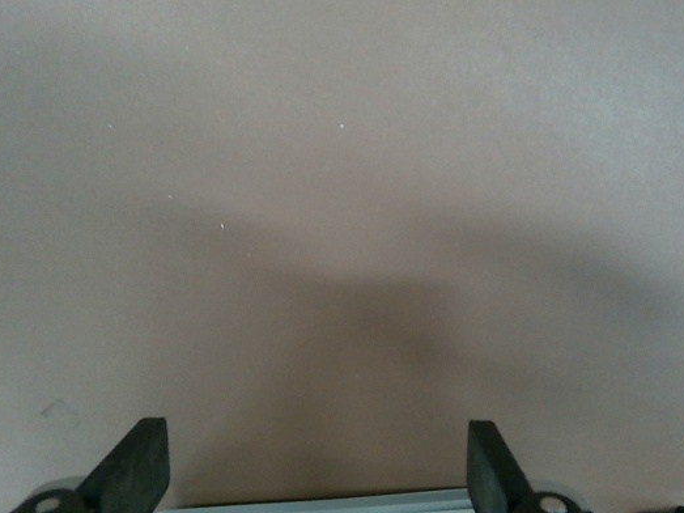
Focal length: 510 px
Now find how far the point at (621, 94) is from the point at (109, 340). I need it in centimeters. 35.9cm
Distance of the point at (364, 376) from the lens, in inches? 13.9in
